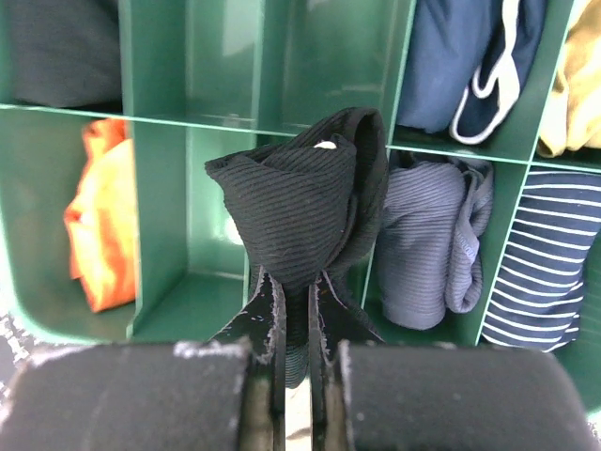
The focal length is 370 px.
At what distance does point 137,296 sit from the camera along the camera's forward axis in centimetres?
19.8

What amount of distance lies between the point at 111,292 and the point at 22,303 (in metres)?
0.04

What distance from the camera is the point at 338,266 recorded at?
13.2 cm

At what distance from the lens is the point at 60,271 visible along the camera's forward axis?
0.21 meters

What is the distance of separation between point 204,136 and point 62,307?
5.07 inches

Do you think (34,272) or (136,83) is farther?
(34,272)

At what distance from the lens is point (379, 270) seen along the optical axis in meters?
0.21

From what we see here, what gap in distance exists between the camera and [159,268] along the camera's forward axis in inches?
8.48

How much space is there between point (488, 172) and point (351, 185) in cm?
9.4

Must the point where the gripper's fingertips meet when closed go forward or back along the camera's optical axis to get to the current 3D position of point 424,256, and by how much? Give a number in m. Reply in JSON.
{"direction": "forward", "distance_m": 0.034}

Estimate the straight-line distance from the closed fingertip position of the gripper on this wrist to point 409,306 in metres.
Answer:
0.07

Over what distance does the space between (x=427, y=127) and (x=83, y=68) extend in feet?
0.53

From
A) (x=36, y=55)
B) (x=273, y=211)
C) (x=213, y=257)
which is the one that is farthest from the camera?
(x=213, y=257)

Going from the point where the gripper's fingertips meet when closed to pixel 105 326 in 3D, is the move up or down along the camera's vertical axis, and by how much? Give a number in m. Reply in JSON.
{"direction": "down", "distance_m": 0.034}

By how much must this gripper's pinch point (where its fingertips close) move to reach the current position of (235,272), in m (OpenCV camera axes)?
(-0.047, 0.011, 0.110)

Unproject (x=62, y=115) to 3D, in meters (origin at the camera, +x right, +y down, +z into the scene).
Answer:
(-0.132, -0.062, 0.199)

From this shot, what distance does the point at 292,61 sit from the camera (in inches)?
8.33

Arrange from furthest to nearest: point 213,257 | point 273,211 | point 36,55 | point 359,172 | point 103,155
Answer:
point 213,257, point 103,155, point 36,55, point 359,172, point 273,211

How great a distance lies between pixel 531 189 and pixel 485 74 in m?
0.06

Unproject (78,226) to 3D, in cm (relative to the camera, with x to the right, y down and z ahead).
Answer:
(-12.4, -0.1, 20.0)

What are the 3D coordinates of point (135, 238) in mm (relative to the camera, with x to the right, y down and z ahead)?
(-86, 4, 187)

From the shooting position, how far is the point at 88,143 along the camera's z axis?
0.20 meters

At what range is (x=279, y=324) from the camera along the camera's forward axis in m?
0.09

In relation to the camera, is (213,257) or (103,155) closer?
(103,155)

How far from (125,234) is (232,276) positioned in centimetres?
8.0

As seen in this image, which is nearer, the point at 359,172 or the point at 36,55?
the point at 359,172

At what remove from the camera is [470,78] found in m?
0.18
